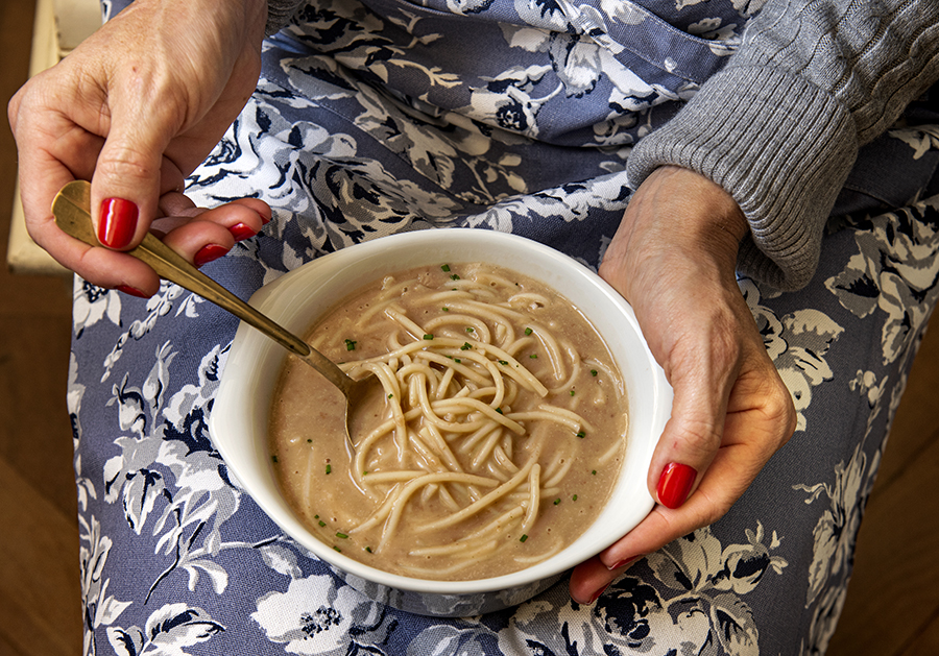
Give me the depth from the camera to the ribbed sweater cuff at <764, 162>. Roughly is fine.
40 cm.

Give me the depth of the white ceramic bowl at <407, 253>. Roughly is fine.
38 cm.

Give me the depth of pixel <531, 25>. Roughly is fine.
44 cm.

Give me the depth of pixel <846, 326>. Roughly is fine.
43 cm.

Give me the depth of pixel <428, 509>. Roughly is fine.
35 cm.

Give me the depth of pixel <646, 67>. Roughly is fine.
43 cm.

